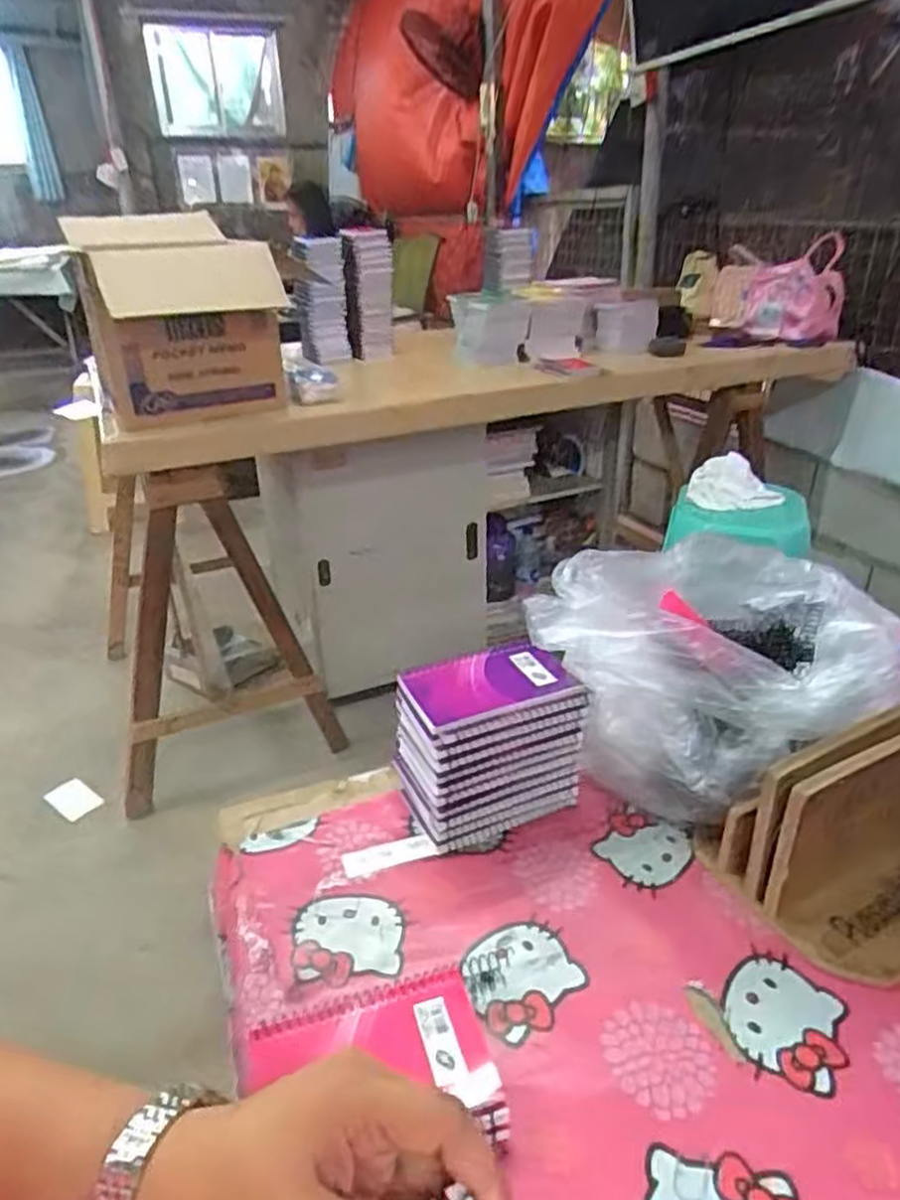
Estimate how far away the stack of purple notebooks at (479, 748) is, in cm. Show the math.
Endpoints: (491, 649), (491, 846)
True span ~ 16.7 cm
Span in the image = 846 - 649 = 197 px
Focal length ~ 750 px
Distance from the camera = focal length * true span / span in the image = 750 * 16.7 / 197 = 63.6 cm
